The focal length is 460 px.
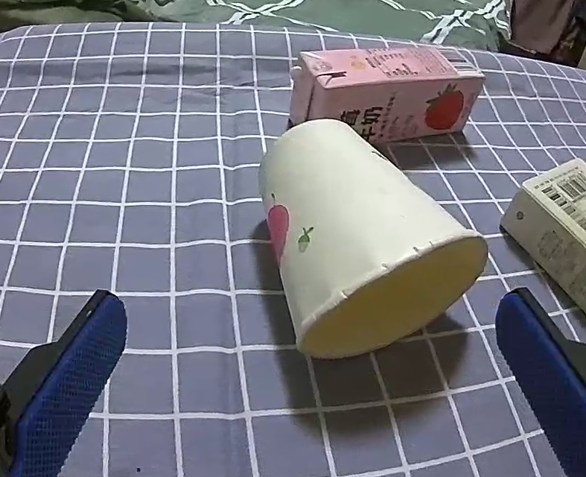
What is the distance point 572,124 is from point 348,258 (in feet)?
0.972

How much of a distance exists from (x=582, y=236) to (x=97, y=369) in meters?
0.213

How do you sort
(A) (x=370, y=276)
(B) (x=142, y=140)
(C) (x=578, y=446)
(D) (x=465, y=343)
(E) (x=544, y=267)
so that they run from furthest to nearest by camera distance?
(B) (x=142, y=140) → (E) (x=544, y=267) → (D) (x=465, y=343) → (A) (x=370, y=276) → (C) (x=578, y=446)

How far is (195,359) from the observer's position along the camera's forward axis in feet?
0.554

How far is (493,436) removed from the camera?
6.15 inches

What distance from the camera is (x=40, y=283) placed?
180 millimetres

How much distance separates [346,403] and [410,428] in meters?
0.026

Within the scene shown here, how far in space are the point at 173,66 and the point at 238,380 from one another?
0.224 m

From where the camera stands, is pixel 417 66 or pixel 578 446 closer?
pixel 578 446

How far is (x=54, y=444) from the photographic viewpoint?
7.3 centimetres

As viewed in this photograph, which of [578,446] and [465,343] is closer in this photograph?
[578,446]

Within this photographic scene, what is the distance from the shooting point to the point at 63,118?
0.845 feet

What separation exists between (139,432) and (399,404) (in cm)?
9.6

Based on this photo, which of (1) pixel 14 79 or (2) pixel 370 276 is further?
(1) pixel 14 79

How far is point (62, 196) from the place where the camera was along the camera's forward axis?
215mm

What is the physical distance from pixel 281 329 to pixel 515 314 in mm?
103

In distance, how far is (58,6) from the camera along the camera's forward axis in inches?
35.37

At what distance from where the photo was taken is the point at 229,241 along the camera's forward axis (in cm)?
21.1

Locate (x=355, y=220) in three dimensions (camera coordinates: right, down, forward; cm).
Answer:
(2.1, -0.6, 15.4)

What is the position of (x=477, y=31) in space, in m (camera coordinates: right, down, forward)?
(0.412, -0.448, 0.879)

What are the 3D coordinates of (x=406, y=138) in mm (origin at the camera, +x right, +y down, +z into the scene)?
(73, -63, 282)

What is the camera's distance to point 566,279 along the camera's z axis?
0.675 feet

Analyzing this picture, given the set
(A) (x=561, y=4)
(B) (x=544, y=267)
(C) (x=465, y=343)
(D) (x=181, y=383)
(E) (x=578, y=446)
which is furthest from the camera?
(A) (x=561, y=4)
